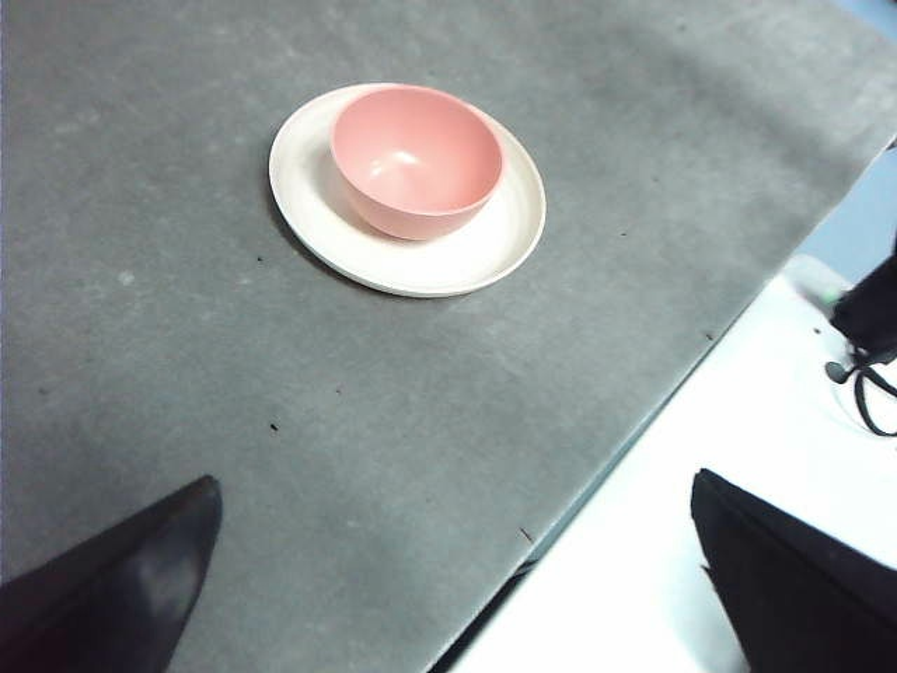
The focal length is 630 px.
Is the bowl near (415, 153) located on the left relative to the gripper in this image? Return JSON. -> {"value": true}
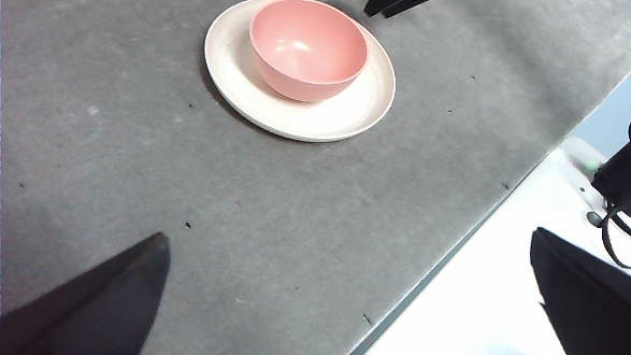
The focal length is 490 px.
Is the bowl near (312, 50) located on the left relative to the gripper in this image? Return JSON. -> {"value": true}
